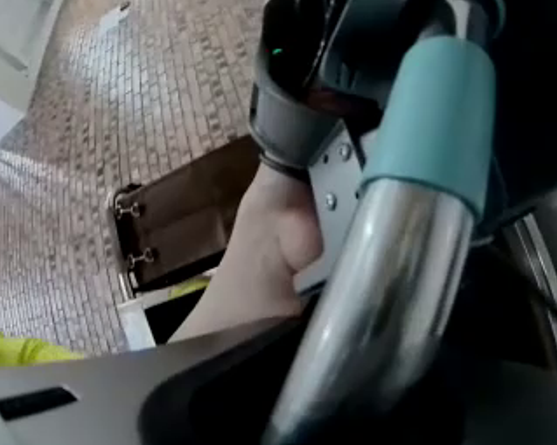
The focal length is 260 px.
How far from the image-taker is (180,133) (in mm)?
1119

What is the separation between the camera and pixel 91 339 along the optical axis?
119.4 cm

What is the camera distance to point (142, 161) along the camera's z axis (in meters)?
1.171

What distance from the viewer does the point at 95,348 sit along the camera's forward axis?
118.3 centimetres

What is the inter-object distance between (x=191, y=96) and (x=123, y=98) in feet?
1.594

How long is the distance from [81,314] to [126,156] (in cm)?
86.2

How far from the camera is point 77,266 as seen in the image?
4.116 ft

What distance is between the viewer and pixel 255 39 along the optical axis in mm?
1057

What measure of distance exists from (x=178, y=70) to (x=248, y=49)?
1.258 ft

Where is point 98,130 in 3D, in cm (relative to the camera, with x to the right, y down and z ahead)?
(-102.5, -49.0, 129.7)

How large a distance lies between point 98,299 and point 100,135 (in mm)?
862

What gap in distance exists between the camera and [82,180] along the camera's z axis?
4.252 feet

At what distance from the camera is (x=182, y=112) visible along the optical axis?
112.9cm

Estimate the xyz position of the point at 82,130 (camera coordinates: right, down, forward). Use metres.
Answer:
(-1.180, -0.514, 1.344)

